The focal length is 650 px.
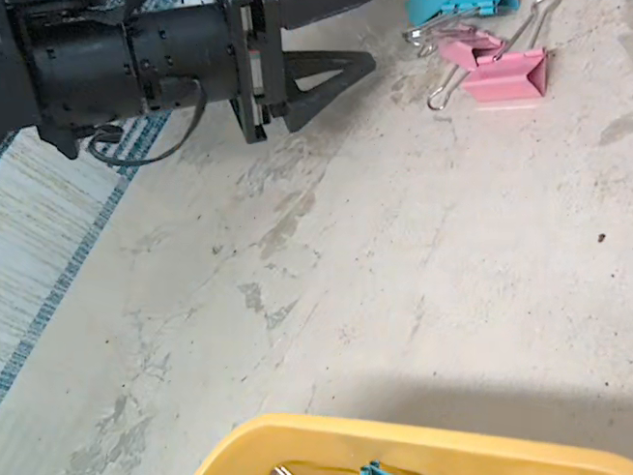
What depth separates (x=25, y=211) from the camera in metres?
0.775

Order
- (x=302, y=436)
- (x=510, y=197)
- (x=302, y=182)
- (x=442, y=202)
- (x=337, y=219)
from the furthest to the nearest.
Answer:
(x=302, y=182), (x=337, y=219), (x=442, y=202), (x=510, y=197), (x=302, y=436)

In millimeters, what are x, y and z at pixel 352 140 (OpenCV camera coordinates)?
(31, -68, 489)

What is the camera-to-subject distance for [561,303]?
290 millimetres

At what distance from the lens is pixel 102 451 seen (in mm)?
527

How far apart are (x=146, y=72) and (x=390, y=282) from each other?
0.178m

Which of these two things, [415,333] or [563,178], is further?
[415,333]

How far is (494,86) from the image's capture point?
1.242 feet

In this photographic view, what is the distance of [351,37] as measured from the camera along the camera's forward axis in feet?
1.879

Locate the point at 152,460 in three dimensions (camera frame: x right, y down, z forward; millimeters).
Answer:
(-103, 137, 475)

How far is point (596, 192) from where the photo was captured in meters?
0.304

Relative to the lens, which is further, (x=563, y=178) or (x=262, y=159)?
(x=262, y=159)

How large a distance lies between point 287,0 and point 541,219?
0.197 meters

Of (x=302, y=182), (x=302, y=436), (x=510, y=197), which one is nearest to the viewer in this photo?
(x=302, y=436)

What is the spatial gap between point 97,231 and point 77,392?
255 mm

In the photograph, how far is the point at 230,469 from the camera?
313 mm

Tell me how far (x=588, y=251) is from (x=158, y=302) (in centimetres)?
38.7

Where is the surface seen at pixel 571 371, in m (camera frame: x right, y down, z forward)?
(0.112, 0.055, 0.271)

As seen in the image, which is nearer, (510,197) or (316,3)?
(510,197)

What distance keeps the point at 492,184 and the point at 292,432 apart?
167 millimetres

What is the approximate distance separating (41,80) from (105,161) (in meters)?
0.449

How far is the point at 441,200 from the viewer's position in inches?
15.18

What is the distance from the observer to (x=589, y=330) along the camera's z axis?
27.4 centimetres
